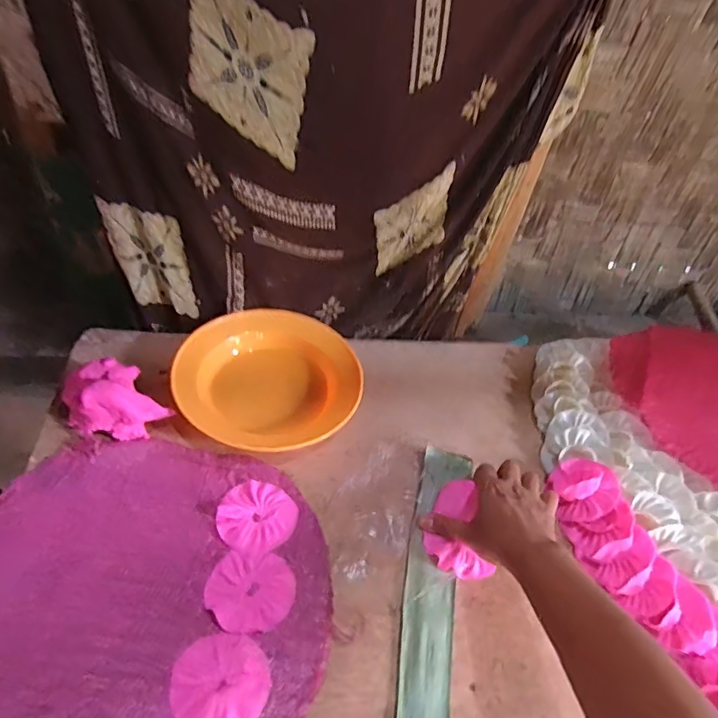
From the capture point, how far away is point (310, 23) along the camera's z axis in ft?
1.605

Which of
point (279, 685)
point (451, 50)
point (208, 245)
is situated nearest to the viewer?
point (279, 685)

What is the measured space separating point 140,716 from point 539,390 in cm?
56.8

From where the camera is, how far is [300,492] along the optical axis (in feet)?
1.920

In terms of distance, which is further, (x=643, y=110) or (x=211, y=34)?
(x=643, y=110)

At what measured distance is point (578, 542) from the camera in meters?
0.596

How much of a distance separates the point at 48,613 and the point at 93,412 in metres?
0.197

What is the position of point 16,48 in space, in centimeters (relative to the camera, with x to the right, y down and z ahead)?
(-32.7, -29.7, 52.3)

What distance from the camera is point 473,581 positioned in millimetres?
546

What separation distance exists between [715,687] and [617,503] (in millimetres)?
176

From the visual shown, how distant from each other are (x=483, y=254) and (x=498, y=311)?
1.002ft

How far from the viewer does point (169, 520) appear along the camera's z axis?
542mm

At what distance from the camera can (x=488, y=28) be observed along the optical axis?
0.513 metres

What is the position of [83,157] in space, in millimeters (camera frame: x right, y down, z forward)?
(-286, -210, 569)

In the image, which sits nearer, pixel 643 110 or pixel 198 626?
pixel 198 626

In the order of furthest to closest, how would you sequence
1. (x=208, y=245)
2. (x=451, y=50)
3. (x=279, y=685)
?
1. (x=208, y=245)
2. (x=451, y=50)
3. (x=279, y=685)

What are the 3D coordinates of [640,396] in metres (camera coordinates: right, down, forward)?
(0.353, 0.048, 0.688)

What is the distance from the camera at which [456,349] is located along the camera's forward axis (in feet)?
2.603

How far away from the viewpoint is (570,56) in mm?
540

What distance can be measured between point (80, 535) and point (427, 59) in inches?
22.02

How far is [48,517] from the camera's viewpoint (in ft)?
1.700

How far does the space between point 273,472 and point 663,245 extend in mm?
752

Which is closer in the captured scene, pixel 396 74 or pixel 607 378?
pixel 396 74
